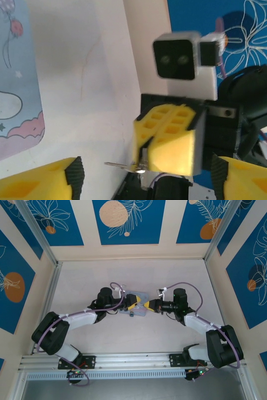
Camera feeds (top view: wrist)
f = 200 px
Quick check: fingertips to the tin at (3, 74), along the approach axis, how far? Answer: 0.062 metres
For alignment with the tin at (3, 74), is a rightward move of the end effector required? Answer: No
